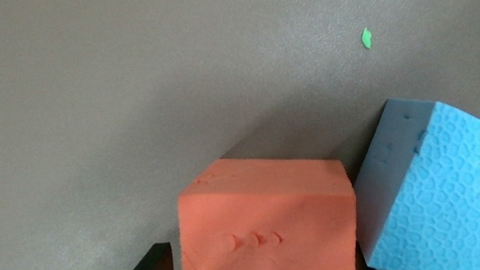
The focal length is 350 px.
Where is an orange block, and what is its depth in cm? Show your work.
Pixel: (267, 226)
Edge pixels: (182, 250), (354, 250)
Apparent size = 354 - 182 = 172 px
Actual size ~ 6.0 cm
Distance from the camera = focal length * actual size / apparent size = 350 * 6.0 / 172 = 12.2 cm
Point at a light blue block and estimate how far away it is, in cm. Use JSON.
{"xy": [468, 203], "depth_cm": 11.6}
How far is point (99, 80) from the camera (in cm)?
17.5
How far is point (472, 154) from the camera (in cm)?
11.5
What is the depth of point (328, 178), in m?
0.14
